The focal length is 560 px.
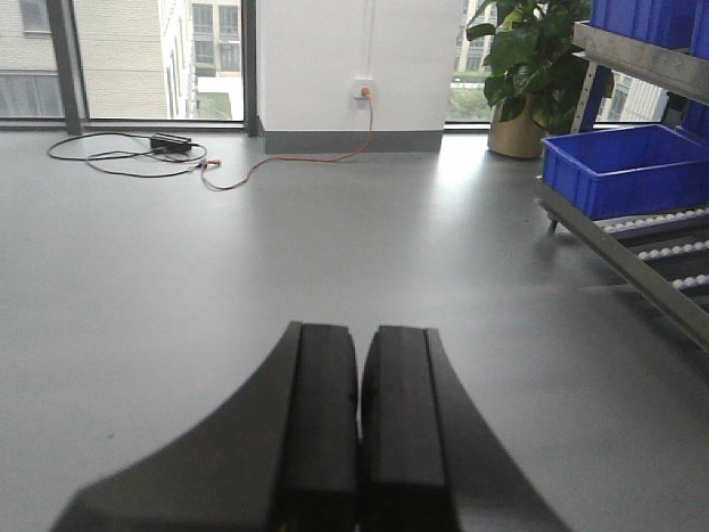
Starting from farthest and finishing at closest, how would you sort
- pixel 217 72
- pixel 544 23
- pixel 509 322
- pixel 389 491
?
pixel 217 72, pixel 544 23, pixel 509 322, pixel 389 491

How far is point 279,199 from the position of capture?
2.310 meters

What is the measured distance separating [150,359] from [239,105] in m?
1.863

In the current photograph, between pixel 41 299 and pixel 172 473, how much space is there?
1780 millimetres

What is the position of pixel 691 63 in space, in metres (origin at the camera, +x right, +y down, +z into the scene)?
(0.851, -0.513, 1.427)

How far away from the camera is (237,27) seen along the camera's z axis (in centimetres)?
276.5

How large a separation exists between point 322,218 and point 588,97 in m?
1.082

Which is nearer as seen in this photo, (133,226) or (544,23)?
(133,226)

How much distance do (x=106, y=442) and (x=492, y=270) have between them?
130.4 cm

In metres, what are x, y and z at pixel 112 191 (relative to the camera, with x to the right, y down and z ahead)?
(-0.976, -0.298, 2.252)

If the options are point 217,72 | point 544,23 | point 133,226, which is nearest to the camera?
point 133,226

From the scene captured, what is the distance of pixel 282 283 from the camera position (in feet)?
5.897

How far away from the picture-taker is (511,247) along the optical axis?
2.122 m

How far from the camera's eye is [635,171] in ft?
5.944

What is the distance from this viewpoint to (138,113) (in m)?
2.883

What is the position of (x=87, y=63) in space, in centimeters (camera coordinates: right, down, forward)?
(-131.3, -99.6, 272.4)

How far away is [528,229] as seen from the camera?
2268 millimetres

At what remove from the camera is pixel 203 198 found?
226.4cm

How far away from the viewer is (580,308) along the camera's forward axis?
1818mm

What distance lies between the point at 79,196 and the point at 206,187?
1.593ft

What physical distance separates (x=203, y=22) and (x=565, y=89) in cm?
177.2

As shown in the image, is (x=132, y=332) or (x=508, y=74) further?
(x=508, y=74)
